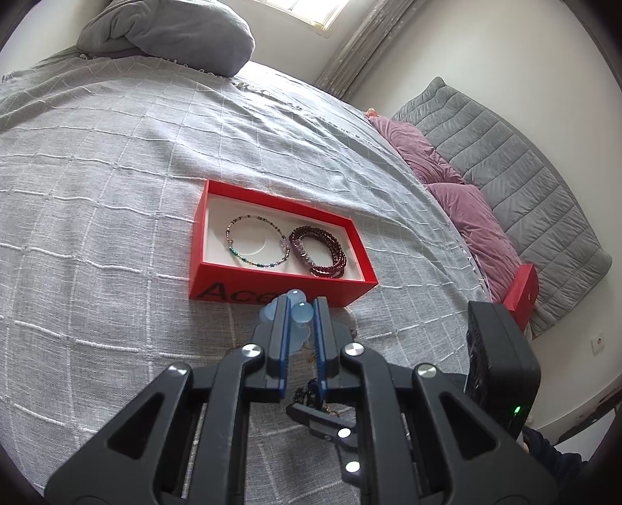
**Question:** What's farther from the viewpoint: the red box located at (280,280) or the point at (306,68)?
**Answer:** The point at (306,68)

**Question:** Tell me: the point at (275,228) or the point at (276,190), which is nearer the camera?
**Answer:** The point at (275,228)

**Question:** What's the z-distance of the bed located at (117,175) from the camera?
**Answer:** 8 inches

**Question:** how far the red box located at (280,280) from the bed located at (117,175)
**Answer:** 9 inches

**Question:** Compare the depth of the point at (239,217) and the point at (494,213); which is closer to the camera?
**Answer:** The point at (239,217)

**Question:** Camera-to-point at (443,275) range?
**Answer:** 18 inches

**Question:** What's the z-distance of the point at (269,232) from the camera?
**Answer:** 9 inches

